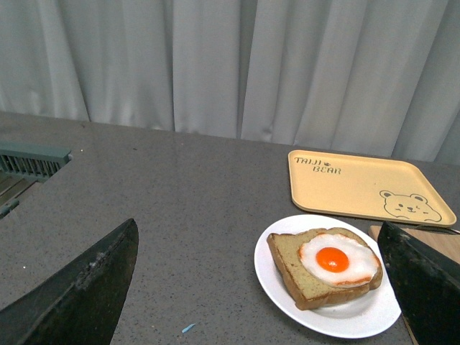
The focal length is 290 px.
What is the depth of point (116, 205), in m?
0.52
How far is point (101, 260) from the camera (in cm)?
7.5
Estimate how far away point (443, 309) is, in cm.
7.2
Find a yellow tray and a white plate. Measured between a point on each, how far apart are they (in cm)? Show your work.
Yellow tray: at (363, 187), depth ≈ 62.2 cm
White plate: at (364, 316), depth ≈ 34.5 cm
Offset across the image ≈ 19.4 cm
Depth offset = 62.2 - 34.5 = 27.7 cm
Total distance = √(offset across the image² + depth offset²) = √(19.4² + 27.7²) = 33.8 cm
